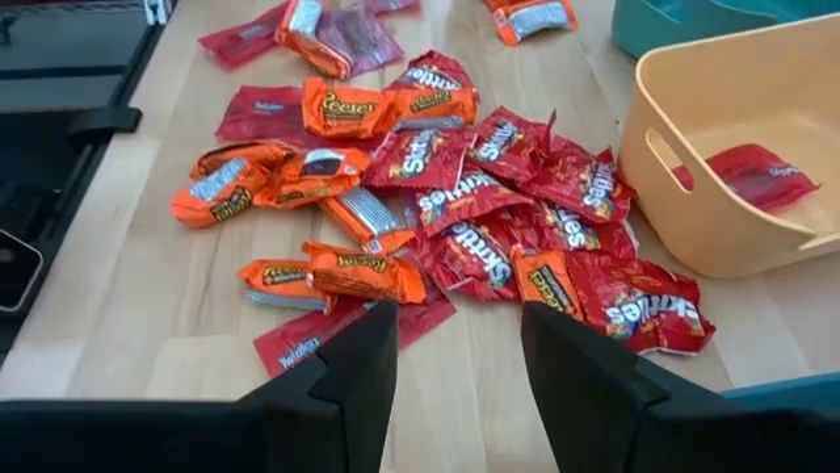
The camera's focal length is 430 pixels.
(1) In which direction, left or right, would the blue bin near <654, 24> travel across the frame if it were brought toward the middle?
Solution: left
(2) Left or right: which direction should I push the blue bin near <654, 24> to close its gap with the photo's centre line?
Solution: left
(3) Splitting the image down the middle, would the left piece hold less or more of the orange bin near <736, 90> than the right piece?
Solution: less
